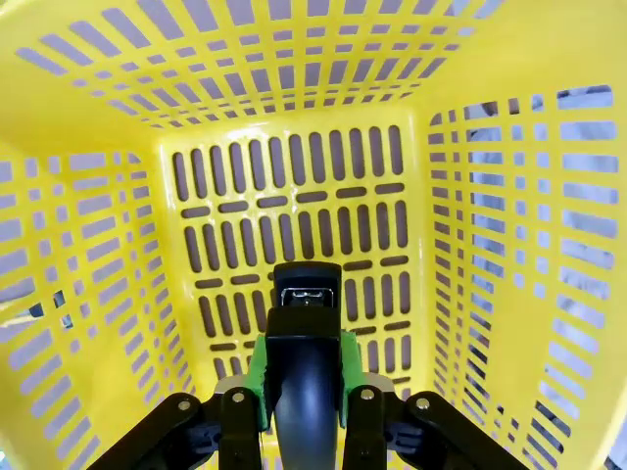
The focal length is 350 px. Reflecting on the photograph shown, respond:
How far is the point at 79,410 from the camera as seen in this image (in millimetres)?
128

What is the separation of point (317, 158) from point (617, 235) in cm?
18.9

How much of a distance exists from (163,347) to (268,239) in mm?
106

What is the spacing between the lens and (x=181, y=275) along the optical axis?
0.823 ft

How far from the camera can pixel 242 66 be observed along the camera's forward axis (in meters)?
0.136

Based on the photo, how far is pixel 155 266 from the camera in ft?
0.735

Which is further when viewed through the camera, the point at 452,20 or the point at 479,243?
the point at 479,243

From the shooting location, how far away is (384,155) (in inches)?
9.43

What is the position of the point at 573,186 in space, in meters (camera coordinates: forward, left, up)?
(0.112, -0.102, 0.022)

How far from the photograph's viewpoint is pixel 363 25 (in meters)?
0.111

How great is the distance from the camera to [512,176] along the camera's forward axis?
0.487 ft

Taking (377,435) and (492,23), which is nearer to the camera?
(377,435)

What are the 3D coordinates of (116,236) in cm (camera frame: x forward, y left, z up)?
(18.1, 11.2, 0.4)

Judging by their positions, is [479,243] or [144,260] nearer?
[479,243]

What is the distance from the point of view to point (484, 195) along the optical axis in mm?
179

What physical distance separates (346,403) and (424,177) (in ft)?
0.590

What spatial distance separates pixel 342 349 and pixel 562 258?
0.325ft

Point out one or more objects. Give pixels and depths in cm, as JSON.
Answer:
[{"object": "metal clip", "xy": [306, 295], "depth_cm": 15.0}]
